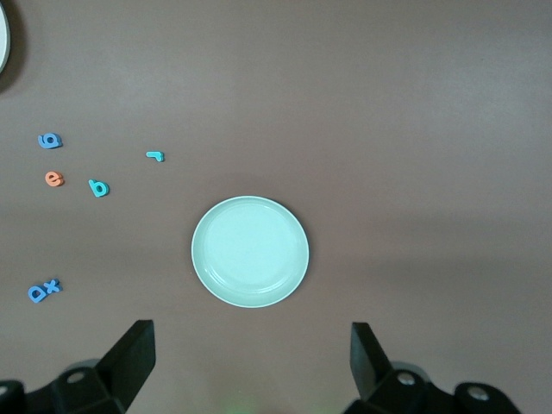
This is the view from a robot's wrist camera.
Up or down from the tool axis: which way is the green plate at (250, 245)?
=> Go down.
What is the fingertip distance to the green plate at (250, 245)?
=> Distance is 417 mm.
